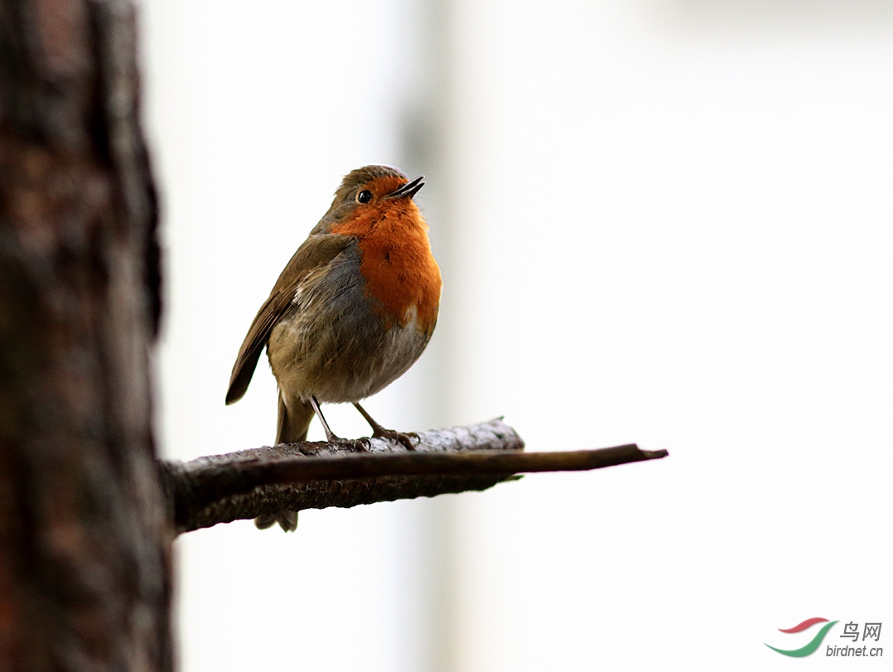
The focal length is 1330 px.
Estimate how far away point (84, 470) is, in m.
0.251
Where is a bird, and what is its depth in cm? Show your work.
Location: (346, 310)
Endpoints: (255, 524), (405, 179)
Size in pixels = √((405 - 255)² + (524 - 179)²) = 376 px
Physical size ≈ 13.2 cm
Depth = focal length · physical size / size in pixels = 1330 · 13.2 / 376 = 46.7 cm
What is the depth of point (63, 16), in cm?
25.0
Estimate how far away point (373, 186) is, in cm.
49.6
